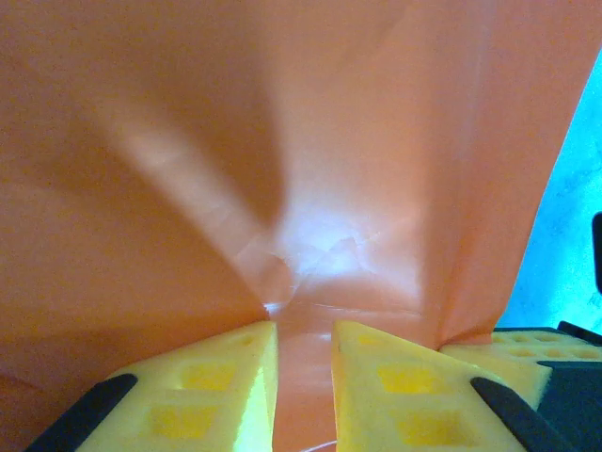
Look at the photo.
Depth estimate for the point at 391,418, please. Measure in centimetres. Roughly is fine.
~5 cm
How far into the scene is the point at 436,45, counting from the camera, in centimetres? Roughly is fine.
~10 cm
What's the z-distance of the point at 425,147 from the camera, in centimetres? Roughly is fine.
~11 cm
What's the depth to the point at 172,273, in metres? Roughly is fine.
~0.08 m
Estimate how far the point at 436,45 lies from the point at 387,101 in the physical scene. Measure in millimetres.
~21 mm
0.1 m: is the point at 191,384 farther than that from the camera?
Nope
